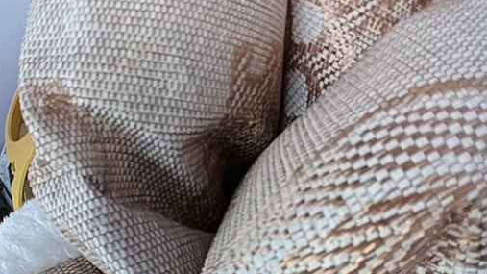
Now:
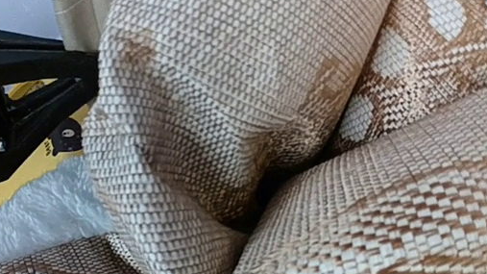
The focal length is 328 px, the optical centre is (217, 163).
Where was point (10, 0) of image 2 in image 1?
[6, 20]
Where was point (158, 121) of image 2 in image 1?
moved
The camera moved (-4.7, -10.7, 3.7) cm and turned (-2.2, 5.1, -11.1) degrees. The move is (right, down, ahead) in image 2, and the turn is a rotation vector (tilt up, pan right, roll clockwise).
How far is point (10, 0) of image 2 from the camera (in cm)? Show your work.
In image 1: (6, 20)
Lens distortion: too large to triangulate
Depth ≈ 43.1 cm
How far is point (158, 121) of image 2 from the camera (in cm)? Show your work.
In image 1: it moved, so can't triangulate
Depth ≈ 8.0 cm
